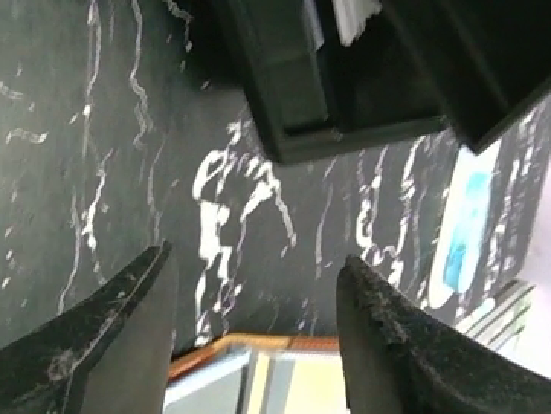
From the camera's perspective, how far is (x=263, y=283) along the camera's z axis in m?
0.323

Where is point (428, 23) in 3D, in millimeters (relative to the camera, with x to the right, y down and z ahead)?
(47, -57, 203)

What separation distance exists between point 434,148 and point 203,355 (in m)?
0.226

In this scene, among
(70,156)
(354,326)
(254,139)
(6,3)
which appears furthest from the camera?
(254,139)

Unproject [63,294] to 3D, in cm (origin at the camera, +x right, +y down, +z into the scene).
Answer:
(-7.2, 2.9, 22.4)

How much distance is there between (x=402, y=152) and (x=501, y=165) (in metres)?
0.198

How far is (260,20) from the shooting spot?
208 mm

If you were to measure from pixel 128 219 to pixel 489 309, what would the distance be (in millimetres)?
522

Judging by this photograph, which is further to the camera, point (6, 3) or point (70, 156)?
point (70, 156)

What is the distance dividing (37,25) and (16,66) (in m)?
0.013

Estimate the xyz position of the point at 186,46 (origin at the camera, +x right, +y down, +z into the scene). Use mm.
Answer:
(-32, -58, 234)

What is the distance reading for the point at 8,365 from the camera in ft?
0.270

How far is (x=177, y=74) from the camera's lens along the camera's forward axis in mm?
235

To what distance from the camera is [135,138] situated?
8.97 inches

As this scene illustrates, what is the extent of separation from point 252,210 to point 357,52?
8.5cm

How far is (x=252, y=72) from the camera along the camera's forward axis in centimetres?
22.2

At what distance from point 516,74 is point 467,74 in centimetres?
1.8

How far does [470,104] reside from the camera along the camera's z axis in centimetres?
20.3

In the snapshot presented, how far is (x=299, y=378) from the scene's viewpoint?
326 mm

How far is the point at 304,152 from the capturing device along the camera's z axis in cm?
24.4

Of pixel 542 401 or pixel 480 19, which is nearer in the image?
pixel 542 401

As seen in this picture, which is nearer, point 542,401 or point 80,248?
point 542,401

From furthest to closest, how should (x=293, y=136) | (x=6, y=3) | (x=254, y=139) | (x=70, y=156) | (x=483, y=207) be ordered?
(x=483, y=207) > (x=254, y=139) > (x=293, y=136) > (x=70, y=156) > (x=6, y=3)
